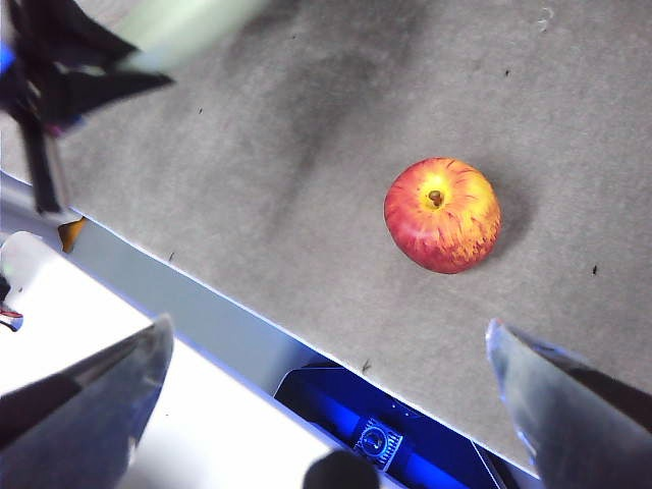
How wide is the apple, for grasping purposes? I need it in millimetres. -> 66 mm
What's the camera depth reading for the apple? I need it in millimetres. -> 272 mm
